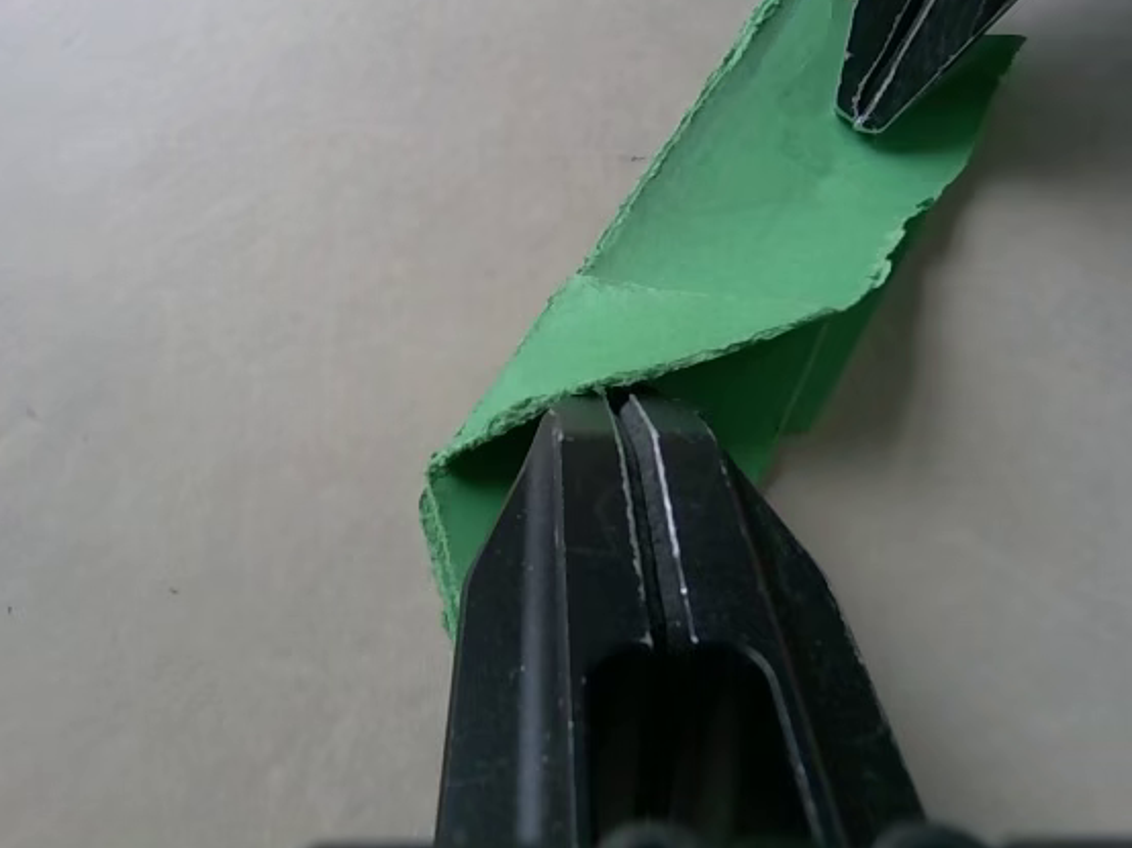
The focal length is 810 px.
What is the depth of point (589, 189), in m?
0.125
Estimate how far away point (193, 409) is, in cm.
10.9
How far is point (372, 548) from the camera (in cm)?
9.8
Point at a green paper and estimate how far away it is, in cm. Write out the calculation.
Pixel: (738, 270)
Edges: (601, 238), (823, 398)
Size in the image = √((823 − 601)² + (398 − 238)²) = 274 px
Actual size ≈ 3.9 cm
Distance from the camera = focal length × actual size ÷ size in the image = 810 × 3.9 ÷ 274 = 11.5 cm
